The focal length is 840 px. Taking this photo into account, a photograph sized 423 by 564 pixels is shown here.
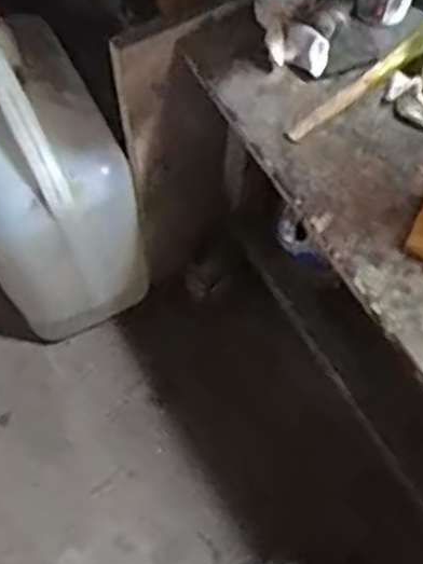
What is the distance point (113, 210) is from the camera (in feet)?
2.597

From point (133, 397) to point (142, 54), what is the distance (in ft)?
1.367

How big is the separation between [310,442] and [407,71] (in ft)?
1.332

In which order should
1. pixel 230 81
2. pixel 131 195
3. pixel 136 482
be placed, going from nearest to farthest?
1. pixel 230 81
2. pixel 131 195
3. pixel 136 482

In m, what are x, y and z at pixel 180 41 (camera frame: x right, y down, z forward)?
(-0.025, -0.196, 0.682)

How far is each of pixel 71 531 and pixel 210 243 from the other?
34.4 centimetres

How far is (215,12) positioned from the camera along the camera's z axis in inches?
26.16

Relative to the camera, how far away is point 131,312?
3.174ft

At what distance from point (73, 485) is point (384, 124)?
518 mm

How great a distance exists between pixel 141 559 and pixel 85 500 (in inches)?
3.43

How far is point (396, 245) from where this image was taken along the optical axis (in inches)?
23.61

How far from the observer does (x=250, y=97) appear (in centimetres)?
64.8

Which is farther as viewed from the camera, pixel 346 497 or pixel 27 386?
pixel 27 386

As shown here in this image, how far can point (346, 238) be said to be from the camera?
23.70 inches

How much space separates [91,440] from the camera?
3.048ft

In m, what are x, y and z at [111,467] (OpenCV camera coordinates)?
(-0.109, 0.202, 0.912)

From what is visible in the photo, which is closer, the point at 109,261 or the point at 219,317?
the point at 109,261

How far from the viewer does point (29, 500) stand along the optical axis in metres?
0.900

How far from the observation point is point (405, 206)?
0.610 m

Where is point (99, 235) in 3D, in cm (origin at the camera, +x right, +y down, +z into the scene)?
(-10.8, -4.5, 80.8)

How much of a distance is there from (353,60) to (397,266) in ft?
0.570

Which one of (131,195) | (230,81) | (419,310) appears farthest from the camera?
(131,195)

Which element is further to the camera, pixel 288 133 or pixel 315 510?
pixel 315 510
